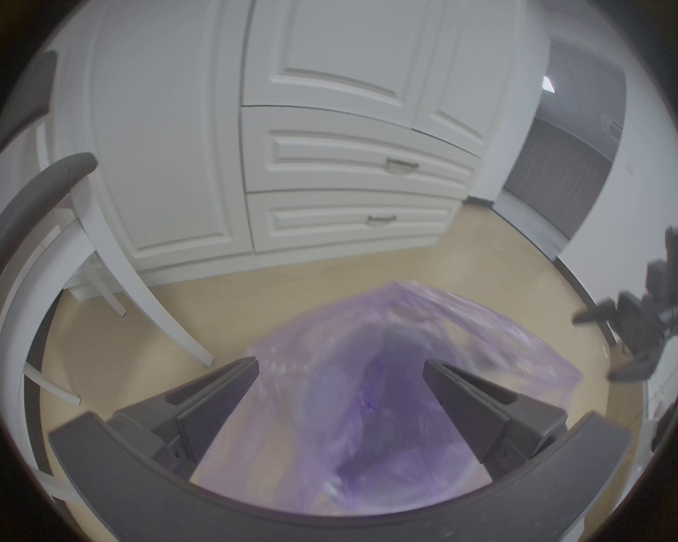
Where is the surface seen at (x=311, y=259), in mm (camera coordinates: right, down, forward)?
(-94, -42, 611)

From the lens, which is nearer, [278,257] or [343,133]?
[343,133]

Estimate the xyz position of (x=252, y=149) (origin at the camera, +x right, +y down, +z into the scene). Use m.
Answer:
(-0.175, -0.247, 0.306)

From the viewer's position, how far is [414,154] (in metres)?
0.43

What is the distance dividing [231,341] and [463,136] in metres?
0.89

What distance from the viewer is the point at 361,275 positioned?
61.3cm

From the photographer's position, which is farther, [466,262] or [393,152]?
[466,262]

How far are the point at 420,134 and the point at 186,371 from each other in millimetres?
823

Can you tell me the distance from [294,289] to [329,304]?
0.11 meters

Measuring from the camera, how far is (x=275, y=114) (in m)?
0.27

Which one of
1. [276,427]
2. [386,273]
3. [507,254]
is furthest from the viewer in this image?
[507,254]

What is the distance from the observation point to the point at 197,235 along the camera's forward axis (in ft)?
1.28

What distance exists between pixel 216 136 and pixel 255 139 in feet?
0.26

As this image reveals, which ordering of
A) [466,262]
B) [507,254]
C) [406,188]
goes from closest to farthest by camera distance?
[406,188] < [466,262] < [507,254]

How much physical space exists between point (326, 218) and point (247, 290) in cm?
31.0

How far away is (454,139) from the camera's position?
426 mm

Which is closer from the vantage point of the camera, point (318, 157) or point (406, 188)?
point (318, 157)

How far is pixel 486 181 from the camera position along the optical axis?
4.582 ft

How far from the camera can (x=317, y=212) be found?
1.577ft

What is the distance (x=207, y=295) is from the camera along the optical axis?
0.46 m

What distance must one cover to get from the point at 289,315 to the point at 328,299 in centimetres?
12.1

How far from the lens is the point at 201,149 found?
0.866ft

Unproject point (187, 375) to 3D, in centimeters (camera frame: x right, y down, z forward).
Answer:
(-34.5, 23.7, 30.6)
